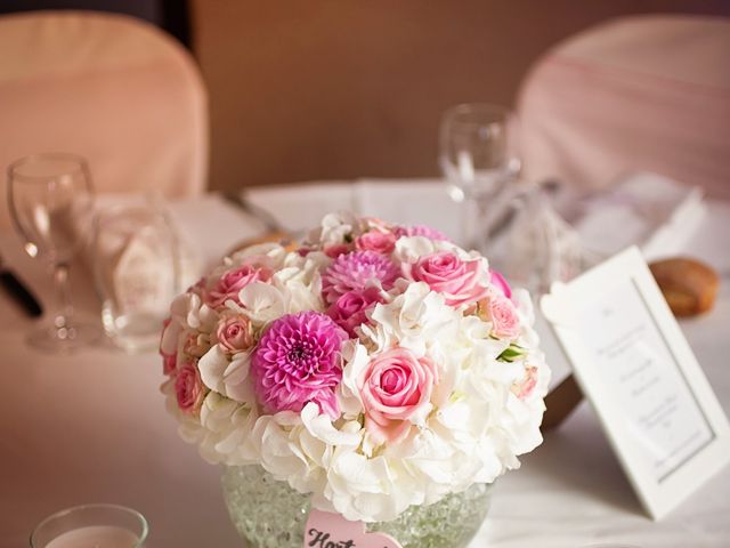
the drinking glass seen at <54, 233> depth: 1.4 meters
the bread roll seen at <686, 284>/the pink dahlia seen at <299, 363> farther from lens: the bread roll
